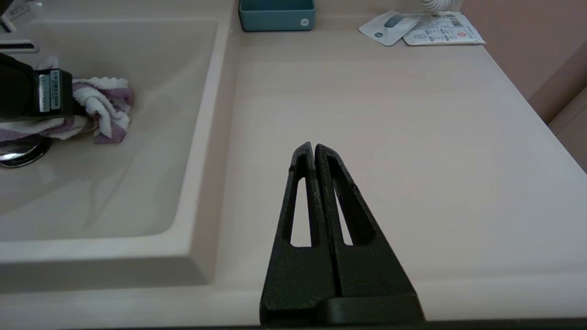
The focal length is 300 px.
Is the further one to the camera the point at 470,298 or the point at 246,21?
the point at 246,21

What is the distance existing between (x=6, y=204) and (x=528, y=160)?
60.0cm

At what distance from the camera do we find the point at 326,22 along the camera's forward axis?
49.0 centimetres

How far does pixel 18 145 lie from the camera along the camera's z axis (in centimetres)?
39.0

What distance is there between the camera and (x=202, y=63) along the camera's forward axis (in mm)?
408

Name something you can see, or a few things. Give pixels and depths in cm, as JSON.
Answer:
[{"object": "chrome drain plug", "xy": [21, 153], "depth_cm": 38.4}, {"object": "counter", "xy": [390, 114], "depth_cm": 36.0}, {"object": "towel", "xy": [105, 105], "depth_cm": 37.5}]

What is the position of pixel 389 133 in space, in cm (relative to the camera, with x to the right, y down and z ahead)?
(11.0, -3.9, 34.1)

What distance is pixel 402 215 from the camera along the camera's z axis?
27.9 centimetres

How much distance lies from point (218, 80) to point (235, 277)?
205mm

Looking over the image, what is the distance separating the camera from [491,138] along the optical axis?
33.6 centimetres

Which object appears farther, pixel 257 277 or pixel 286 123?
pixel 286 123

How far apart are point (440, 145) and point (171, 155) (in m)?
0.317

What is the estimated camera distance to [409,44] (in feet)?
1.469

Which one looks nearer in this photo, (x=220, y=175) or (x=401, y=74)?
(x=220, y=175)

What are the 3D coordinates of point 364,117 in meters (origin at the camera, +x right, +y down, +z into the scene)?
(0.085, -0.060, 0.357)

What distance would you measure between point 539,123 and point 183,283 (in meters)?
0.429

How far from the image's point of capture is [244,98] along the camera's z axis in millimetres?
378

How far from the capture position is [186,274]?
225 mm
